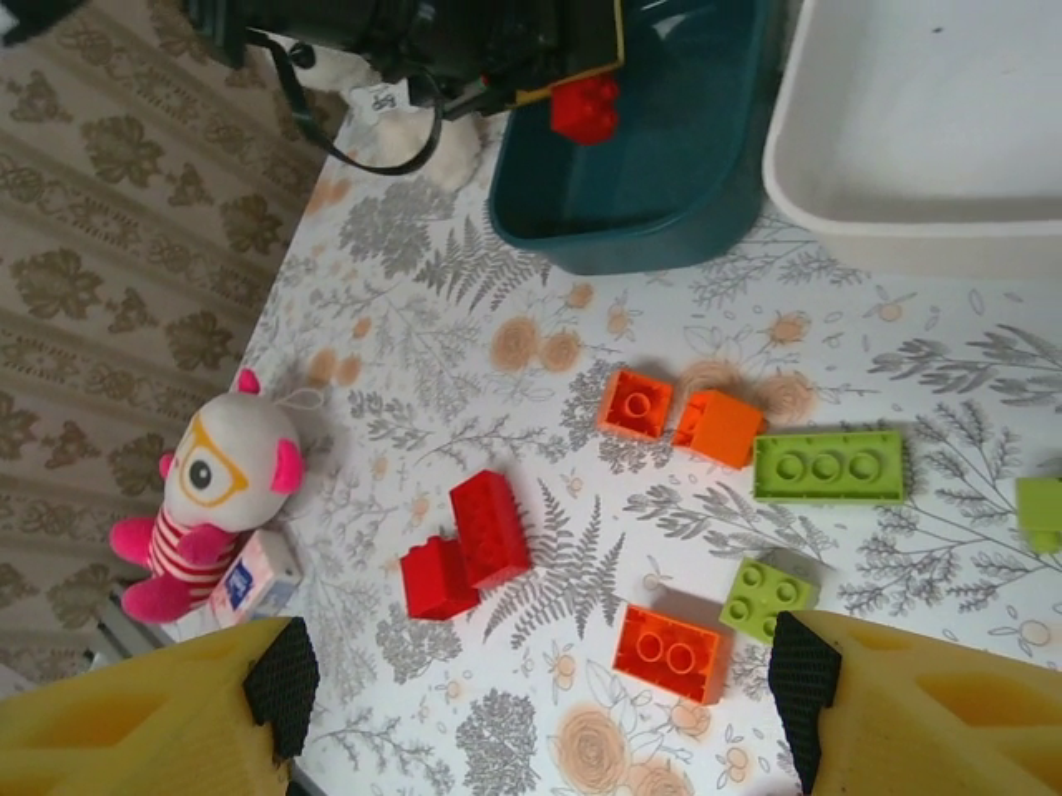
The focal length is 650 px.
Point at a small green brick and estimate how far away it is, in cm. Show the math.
Position in the image: (765, 597)
Edges: (754, 640), (783, 571)
Apparent span = sqrt((783 - 754)**2 + (640 - 571)**2) = 75 px
Physical span ~ 3.3 cm
Distance = focal length * physical span / apparent span = 650 * 3.3 / 75 = 28.6 cm
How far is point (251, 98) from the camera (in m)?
0.69
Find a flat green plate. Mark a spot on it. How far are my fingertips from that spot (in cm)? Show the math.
Where the fingertips would meet: pixel (544, 644), depth ~ 9.3 cm
Flat green plate: pixel (830, 466), depth ~ 29.6 cm
Ahead = object depth - fingertip depth = 29.6 - 9.3 = 20.3 cm
Right of the fingertips ~ 13.4 cm
Down from the fingertips ~ -0.4 cm
Straight-line distance = sqrt(ahead**2 + right**2 + down**2) = sqrt(20.3**2 + 13.4**2 + (-0.4)**2) = 24.3 cm
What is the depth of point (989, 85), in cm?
31.4
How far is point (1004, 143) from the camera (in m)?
0.30
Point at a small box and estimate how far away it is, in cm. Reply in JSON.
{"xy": [253, 582], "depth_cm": 48.8}
